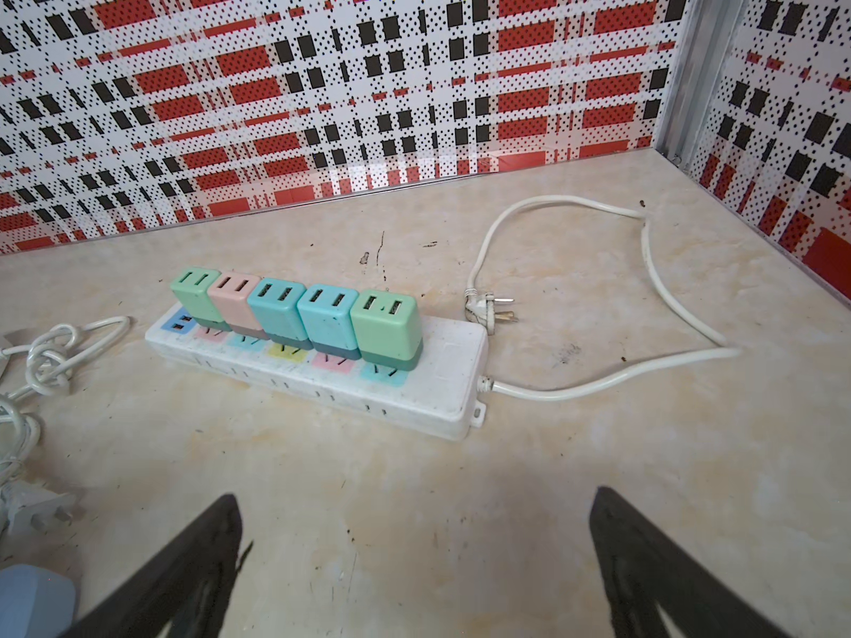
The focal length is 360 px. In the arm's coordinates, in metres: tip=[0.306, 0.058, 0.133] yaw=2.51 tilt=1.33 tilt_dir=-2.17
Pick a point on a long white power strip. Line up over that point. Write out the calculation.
Long white power strip: pixel (427, 400)
Where the gripper would land: (450, 629)
Offset right in the image ≈ -0.003 m
Offset up in the image ≈ 0.103 m
Image right, in the arm's axes = (cos(yaw), sin(yaw)) = (cos(2.51), sin(2.51)) = (-0.807, 0.590)
Image up, in the arm's axes = (-sin(yaw), cos(yaw)) = (-0.590, -0.807)
Move = offset right × image right + offset up × image up = -0.003 × (-0.807, 0.590) + 0.103 × (-0.590, -0.807) = (-0.058, -0.085) m
Target = tip + move = (0.306, 0.058) + (-0.058, -0.085) = (0.248, -0.027) m
Distance to move = √((-0.058)² + (-0.085)²) = 0.103 m
Already lined up (within 0.02 m)? 0.103 ≥ 0.02, so no
